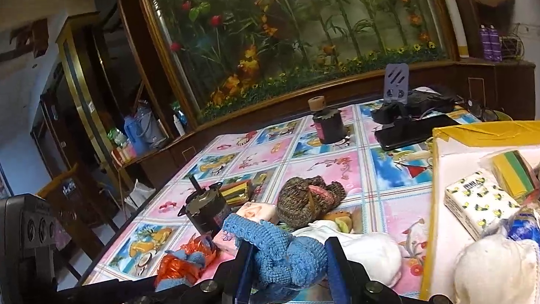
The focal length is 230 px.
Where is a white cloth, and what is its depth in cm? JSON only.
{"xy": [371, 253], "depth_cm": 16.7}
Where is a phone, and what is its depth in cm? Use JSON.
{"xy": [412, 134], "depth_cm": 34.9}
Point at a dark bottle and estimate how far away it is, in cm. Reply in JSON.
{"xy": [328, 124], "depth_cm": 42.6}
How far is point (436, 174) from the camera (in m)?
0.208
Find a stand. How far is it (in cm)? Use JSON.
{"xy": [397, 83], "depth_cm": 36.6}
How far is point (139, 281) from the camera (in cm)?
15.6
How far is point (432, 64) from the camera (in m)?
0.989
